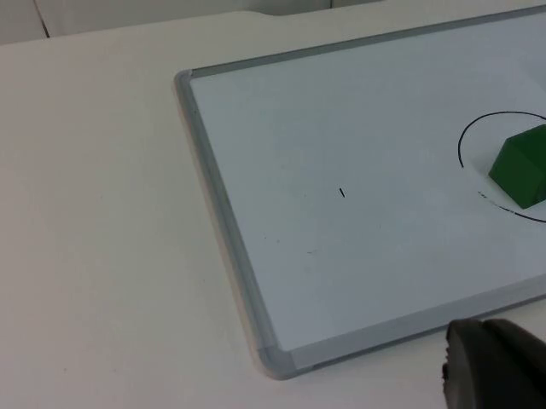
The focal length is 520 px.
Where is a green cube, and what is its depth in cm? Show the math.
Pixel: (522, 166)
Edge pixels: (517, 135), (517, 204)
Size in pixels = 204 - 135 = 69 px
Actual size ~ 6.5 cm
Distance from the camera = focal length * actual size / size in pixels = 520 * 6.5 / 69 = 49.0 cm
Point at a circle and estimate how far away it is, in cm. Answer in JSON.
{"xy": [465, 141], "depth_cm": 55.2}
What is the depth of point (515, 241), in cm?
46.9
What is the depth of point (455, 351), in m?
0.11
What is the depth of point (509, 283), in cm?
44.3
